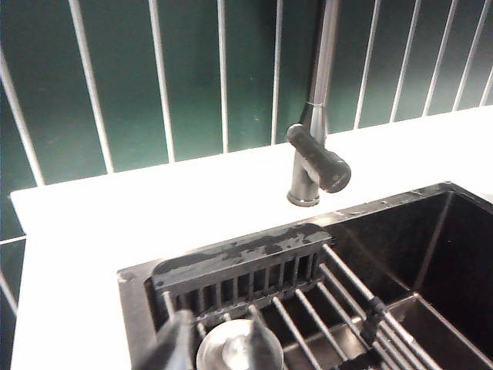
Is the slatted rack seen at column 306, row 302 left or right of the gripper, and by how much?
2.8 in right
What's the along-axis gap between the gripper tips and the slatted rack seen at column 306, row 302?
roughly 9.4 in
